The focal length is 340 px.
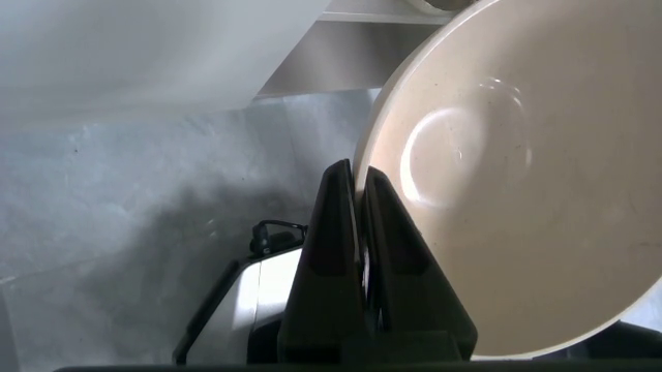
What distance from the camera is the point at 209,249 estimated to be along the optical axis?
27.00 inches

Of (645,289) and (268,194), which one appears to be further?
(268,194)

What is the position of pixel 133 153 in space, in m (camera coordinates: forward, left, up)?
(0.621, 0.362, 0.069)

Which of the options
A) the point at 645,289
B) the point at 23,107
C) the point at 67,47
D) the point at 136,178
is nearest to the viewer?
the point at 645,289

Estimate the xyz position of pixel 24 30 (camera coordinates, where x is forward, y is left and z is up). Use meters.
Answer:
(0.278, 0.254, 0.134)

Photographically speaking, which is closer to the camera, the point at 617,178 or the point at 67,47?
the point at 617,178

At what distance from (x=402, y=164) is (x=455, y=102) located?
0.04 metres

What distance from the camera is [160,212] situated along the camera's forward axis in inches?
25.27

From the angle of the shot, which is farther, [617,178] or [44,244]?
[44,244]

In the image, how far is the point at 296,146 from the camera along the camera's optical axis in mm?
783

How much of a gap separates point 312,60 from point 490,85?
53.8cm

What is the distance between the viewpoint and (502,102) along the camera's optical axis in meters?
0.17

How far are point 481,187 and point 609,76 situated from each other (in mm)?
75

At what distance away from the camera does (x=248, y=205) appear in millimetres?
726

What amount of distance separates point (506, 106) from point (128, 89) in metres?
0.47

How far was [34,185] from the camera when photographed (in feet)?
1.80

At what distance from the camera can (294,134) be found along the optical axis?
30.83 inches

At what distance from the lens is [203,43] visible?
0.37 metres

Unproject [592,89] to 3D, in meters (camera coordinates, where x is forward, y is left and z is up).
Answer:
(0.159, -0.125, 0.048)

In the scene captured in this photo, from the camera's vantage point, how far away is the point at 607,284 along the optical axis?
6.60 inches

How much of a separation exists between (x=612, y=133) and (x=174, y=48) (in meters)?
0.39

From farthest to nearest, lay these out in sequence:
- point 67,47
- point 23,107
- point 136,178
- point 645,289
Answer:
point 136,178, point 23,107, point 67,47, point 645,289

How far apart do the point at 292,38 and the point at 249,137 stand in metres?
0.36
